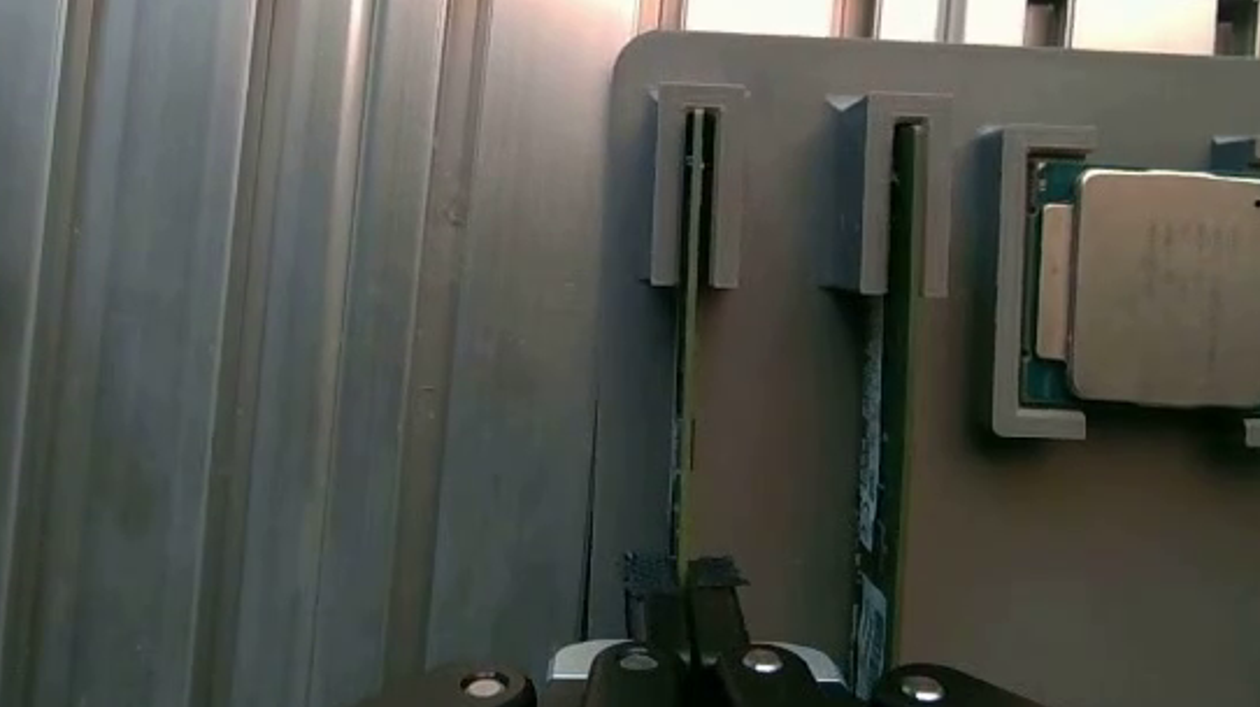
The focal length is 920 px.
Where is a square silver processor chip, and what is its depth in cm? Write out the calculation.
Pixel: (1175, 247)
Edges: (1170, 406), (1179, 174)
Apparent size = √((1179 − 1170)² + (406 − 174)²) = 232 px
Physical size ≈ 4.3 cm
Depth = focal length × physical size / apparent size = 920 × 4.3 / 232 = 17.1 cm
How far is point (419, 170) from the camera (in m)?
0.189
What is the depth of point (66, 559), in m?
0.188
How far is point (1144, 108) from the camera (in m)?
0.182
